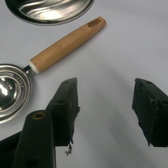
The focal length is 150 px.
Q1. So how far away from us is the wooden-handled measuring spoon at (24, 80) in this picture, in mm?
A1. 185 mm

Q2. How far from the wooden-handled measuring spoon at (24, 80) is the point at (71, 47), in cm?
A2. 7.0 cm

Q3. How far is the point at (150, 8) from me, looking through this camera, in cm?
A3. 23.7 cm

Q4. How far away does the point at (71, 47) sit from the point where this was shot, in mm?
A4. 198 mm

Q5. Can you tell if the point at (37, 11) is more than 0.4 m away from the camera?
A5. No

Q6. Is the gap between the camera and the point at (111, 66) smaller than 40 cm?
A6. Yes

